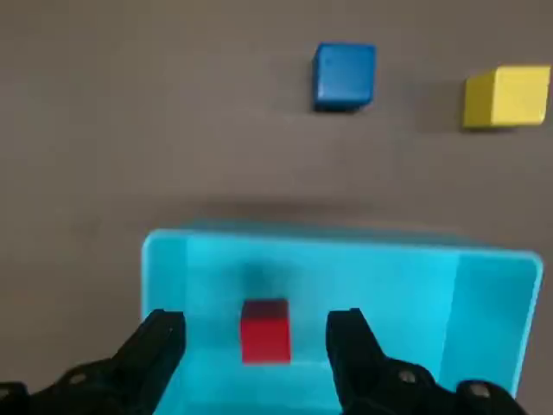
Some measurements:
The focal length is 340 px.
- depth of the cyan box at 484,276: 329 millimeters.
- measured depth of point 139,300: 368 millimeters.
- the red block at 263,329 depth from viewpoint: 318 millimeters.
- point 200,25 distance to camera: 323 millimeters.
